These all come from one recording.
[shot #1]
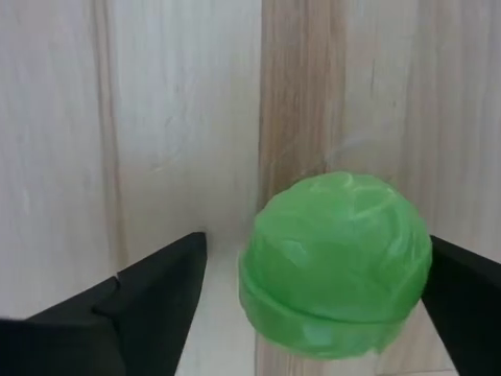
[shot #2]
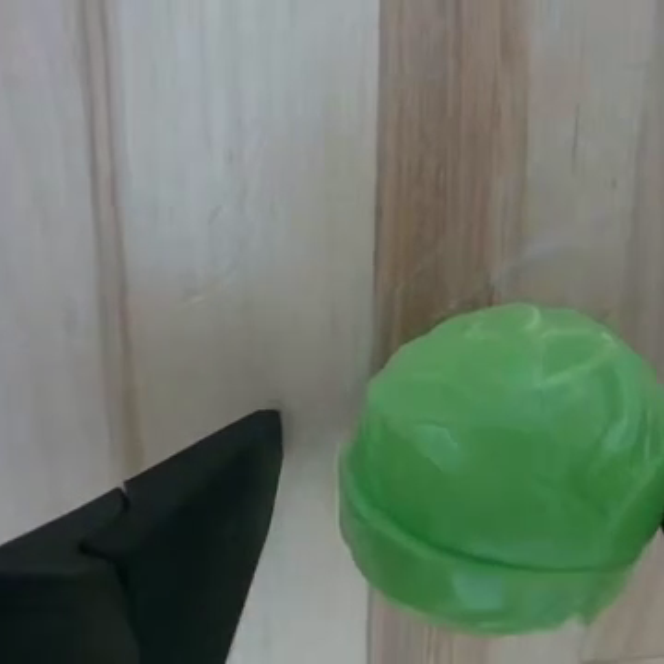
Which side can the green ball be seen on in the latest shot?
Right.
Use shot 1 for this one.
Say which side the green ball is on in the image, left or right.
Right.
